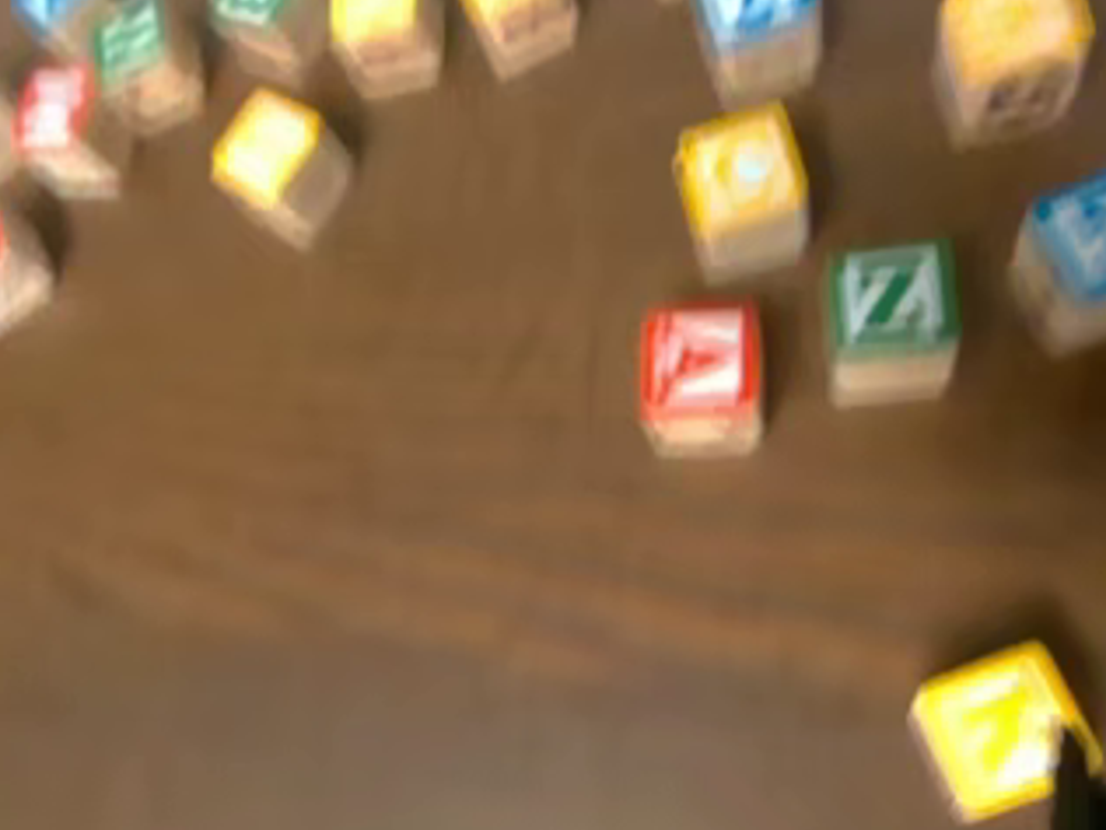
Prompt: How far away from the viewer does the yellow block at 992,712 sit? I need it in metres.
Response: Around 0.258 m.

Prompt: Before I do anything, I need to know how wide the yellow block at 992,712 is. I need it in metres.
Response: Around 0.033 m.

Prompt: Width across the green-edged block at 890,316, please. I need it in metres.
Response: Around 0.030 m.

